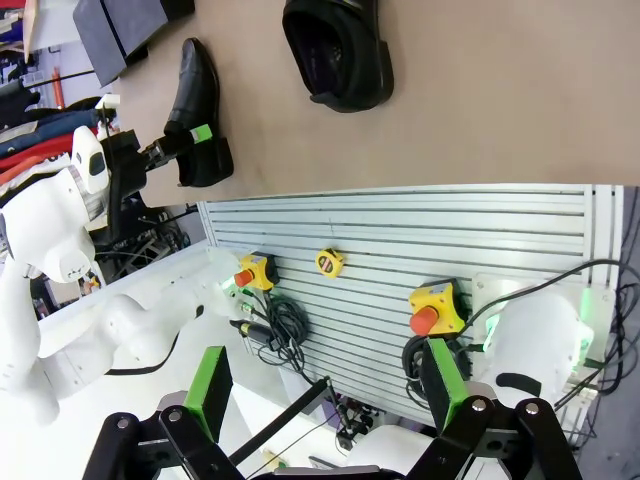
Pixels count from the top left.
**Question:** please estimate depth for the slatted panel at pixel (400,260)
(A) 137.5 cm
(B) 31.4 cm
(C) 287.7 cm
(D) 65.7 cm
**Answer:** D

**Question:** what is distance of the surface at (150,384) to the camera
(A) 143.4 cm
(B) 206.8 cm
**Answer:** A

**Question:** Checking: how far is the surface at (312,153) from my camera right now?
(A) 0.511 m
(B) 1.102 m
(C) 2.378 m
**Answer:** A

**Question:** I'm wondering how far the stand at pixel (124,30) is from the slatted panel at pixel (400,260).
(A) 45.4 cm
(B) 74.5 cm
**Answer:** B

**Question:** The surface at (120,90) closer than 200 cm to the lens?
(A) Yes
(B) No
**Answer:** A

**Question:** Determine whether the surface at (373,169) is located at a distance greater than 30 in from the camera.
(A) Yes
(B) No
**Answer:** B

